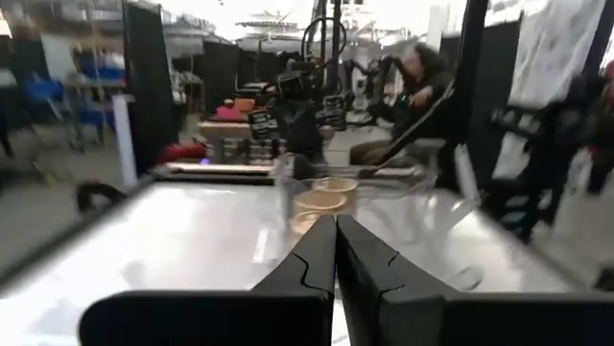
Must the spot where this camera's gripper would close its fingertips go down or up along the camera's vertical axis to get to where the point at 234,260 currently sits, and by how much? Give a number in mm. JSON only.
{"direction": "down", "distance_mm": 102}

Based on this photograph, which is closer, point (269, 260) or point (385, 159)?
point (269, 260)

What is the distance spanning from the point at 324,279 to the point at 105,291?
41.6cm

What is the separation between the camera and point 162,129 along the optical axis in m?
3.287

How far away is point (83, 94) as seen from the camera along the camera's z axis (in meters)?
4.050

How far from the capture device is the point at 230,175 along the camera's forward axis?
0.802 meters

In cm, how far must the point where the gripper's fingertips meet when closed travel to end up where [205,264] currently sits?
37.3

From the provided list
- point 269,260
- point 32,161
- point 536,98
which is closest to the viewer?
point 269,260

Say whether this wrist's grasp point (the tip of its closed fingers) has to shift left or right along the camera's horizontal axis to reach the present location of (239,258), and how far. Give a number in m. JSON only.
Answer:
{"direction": "left", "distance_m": 0.111}

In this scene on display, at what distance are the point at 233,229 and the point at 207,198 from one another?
15.9cm

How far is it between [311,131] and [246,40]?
3777 mm

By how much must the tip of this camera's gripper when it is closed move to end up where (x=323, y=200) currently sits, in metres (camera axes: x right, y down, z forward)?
(0.008, 0.010, 0.264)

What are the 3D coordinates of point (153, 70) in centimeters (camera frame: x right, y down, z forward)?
(-151.7, -102.9, 302.0)

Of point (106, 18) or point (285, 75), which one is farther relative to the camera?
point (106, 18)

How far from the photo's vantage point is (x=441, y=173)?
0.769 m

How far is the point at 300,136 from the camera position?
56.2cm

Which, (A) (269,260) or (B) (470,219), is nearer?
(A) (269,260)

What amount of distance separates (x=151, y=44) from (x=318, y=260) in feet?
11.401

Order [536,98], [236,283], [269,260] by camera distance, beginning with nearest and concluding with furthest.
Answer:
1. [236,283]
2. [269,260]
3. [536,98]

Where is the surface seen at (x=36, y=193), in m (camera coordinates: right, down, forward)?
(-2.622, 0.170, 2.962)

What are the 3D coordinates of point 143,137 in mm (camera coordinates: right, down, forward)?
(-1576, -362, 2942)

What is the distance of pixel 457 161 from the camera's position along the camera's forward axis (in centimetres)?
72.7

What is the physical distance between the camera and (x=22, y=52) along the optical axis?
139.33 inches

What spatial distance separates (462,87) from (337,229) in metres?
0.732

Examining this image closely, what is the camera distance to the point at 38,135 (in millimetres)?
3813

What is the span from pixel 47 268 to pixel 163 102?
10.398 ft

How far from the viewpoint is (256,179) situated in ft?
2.501
